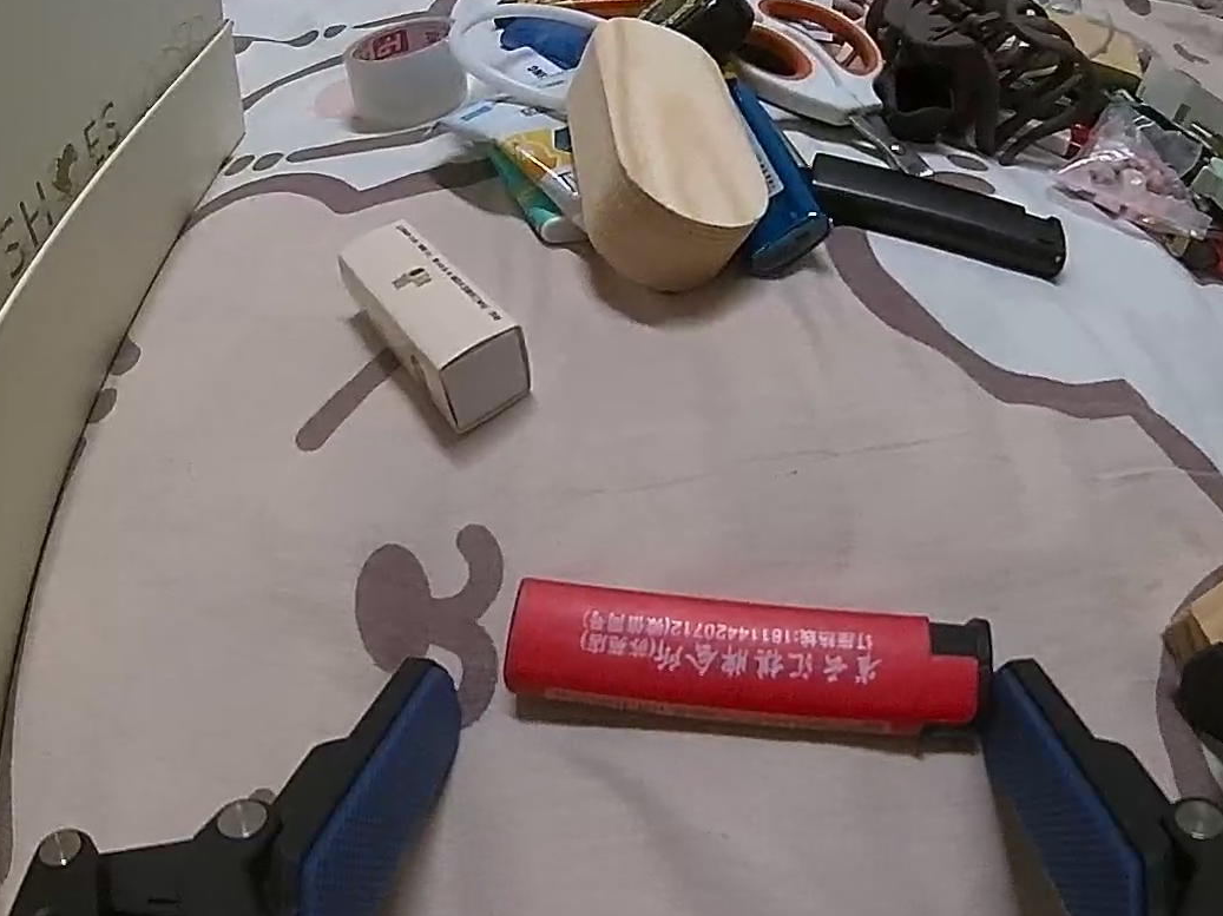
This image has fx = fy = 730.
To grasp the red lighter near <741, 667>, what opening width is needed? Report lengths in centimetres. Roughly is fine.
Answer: ~2 centimetres.
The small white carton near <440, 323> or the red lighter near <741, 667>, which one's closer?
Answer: The red lighter.
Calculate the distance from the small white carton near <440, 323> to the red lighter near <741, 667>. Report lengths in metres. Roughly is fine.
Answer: ~0.08 metres.
